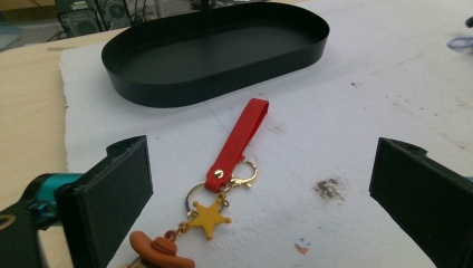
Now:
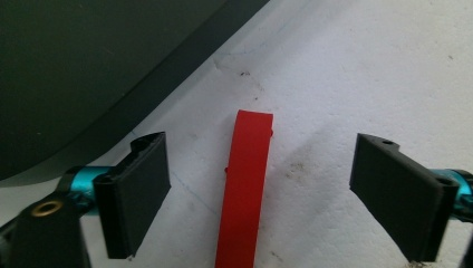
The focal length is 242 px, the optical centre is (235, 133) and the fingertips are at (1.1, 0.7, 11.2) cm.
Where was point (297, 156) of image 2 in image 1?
[277, 124]
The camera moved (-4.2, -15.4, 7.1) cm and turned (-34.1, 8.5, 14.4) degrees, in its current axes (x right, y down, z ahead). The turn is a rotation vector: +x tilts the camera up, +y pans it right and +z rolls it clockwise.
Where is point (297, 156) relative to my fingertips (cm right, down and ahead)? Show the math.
Same point in image 1: (277, 124)
Lens distortion: small
Without the rotation = (277, 124) rotated by (34.1, -8.5, -14.4) degrees = (220, -50)
Shift in y = -50 − 156 = -206 px
Pixels from centre = -50 − 133 = -183 px
Depth = (focal length × move down − pixels from centre × move ahead) ÷ shift = (242 × (-15.4) − (-183) × 7.1) ÷ (-206) = (-3726.8 − (-1299.3)) ÷ (-206) = -2427.5 ÷ (-206) = 11.8 cm
Right of the camera = (x − centre x) × depth ÷ focal length = (297 − 235) × 11.8 ÷ 242 = 3.0 cm
Down from the camera = (y − centre y) × depth ÷ focal length = (156 − 133) × 11.8 ÷ 242 = 1.1 cm
Offset = (right, down, depth) − fingertips = (3.0, 1.1, 11.8) − (1.1, 0.7, 11.2) = (1.9, 0.4, 0.6) cm
Would the fingertips close on that exact spot? yes
